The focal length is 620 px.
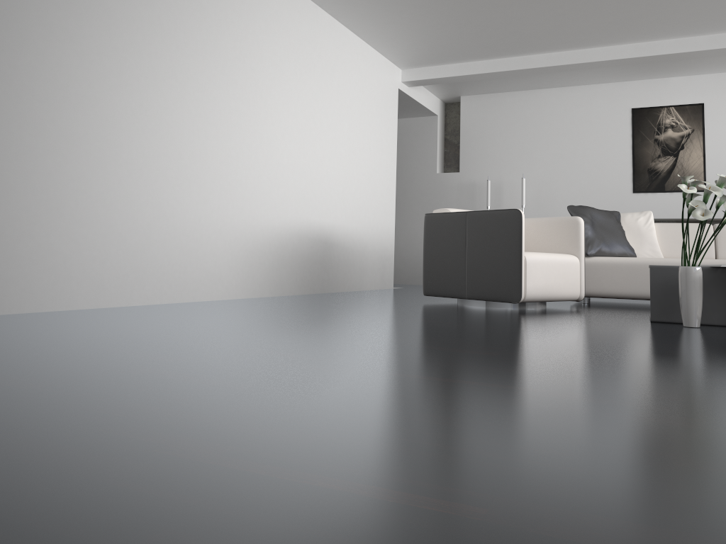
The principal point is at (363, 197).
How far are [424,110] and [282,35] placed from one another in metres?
3.50

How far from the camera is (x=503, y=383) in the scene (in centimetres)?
153

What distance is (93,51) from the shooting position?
3278 mm

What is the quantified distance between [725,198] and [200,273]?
3.05 metres

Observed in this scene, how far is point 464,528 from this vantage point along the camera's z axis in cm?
68

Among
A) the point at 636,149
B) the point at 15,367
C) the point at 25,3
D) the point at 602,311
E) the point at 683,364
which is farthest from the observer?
the point at 636,149

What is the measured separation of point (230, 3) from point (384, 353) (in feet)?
10.4

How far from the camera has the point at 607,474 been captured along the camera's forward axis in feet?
2.87

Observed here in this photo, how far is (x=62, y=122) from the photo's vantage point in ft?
10.2

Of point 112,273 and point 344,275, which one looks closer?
point 112,273

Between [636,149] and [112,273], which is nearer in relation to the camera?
[112,273]

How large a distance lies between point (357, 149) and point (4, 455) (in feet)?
17.5

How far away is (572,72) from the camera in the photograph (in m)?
7.11

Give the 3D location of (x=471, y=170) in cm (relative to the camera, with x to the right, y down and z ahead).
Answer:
(141, -35, 808)

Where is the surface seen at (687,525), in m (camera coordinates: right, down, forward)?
(0.37, 0.37, 0.71)

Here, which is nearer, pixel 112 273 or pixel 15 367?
pixel 15 367

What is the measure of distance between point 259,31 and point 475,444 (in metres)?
4.10

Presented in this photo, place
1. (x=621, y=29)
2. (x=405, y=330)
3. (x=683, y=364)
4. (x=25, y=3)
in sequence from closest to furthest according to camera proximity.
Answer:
1. (x=683, y=364)
2. (x=405, y=330)
3. (x=25, y=3)
4. (x=621, y=29)

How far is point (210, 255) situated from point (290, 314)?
1050 mm

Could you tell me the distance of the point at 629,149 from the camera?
23.9ft

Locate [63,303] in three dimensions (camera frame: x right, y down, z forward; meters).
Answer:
(-1.48, 0.53, 3.09)

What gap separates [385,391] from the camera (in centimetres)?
139

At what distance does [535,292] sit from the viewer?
160 inches
